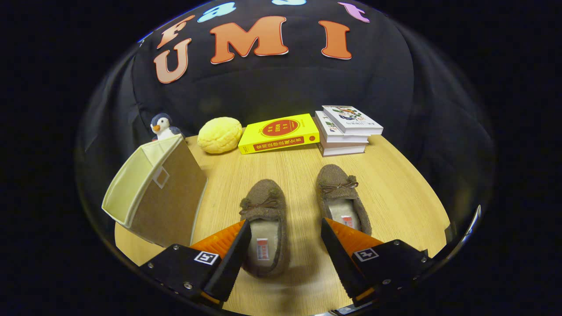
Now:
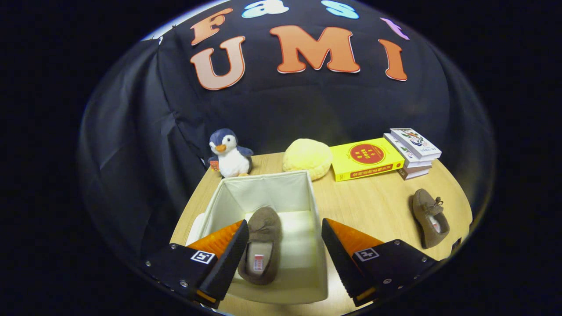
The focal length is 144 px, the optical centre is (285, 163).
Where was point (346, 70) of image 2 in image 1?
[272, 53]
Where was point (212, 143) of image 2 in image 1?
[151, 124]
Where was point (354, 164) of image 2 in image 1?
[260, 137]
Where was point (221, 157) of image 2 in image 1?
[158, 136]
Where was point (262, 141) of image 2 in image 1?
[199, 123]
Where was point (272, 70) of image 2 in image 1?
[209, 62]
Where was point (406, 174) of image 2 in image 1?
[323, 150]
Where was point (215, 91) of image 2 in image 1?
[168, 84]
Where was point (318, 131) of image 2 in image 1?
[248, 111]
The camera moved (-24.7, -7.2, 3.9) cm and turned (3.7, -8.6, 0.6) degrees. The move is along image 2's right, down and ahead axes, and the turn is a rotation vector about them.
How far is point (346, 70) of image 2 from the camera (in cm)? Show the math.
In image 1: (272, 53)
Lens distortion: too large to triangulate
Depth by eye ≈ 45.5 cm
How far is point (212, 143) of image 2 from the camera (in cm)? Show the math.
In image 1: (151, 124)
Lens distortion: too large to triangulate
Depth by eye ≈ 42.9 cm
